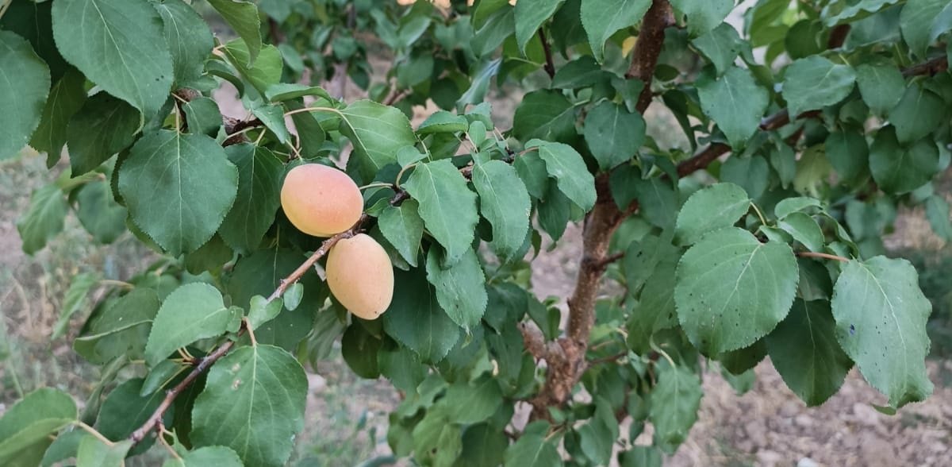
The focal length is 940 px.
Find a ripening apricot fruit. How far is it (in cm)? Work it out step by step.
Position in the image: (320, 199)
Edges: (284, 185), (358, 215)
Size in pixels = sqrt((358 - 284)^2 + (215 - 185)^2) = 80 px
True size ≈ 4.4 cm
Depth = focal length * true size / size in pixels = 940 * 4.4 / 80 = 51.7 cm
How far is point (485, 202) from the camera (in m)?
0.526
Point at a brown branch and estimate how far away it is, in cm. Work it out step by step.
Position in the image: (243, 329)
Edges: (132, 439), (366, 214)
Size in pixels = sqrt((366 - 132)^2 + (439 - 214)^2) = 325 px
True size ≈ 16.8 cm
Depth = focal length * true size / size in pixels = 940 * 16.8 / 325 = 48.6 cm
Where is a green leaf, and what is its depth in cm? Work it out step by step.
Position in the image: (884, 327)
Edges: (866, 260), (906, 401)
Size in pixels = sqrt((906 - 866)^2 + (401 - 260)^2) = 147 px
True size ≈ 8.3 cm
Depth = focal length * true size / size in pixels = 940 * 8.3 / 147 = 53.1 cm
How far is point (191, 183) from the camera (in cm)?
49.6
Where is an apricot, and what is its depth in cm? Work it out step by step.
Position in the image: (361, 275)
Edges: (347, 238), (375, 318)
Size in pixels = sqrt((375 - 347)^2 + (318 - 238)^2) = 85 px
True size ≈ 4.5 cm
Depth = focal length * true size / size in pixels = 940 * 4.5 / 85 = 49.8 cm
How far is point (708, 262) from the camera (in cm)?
55.8
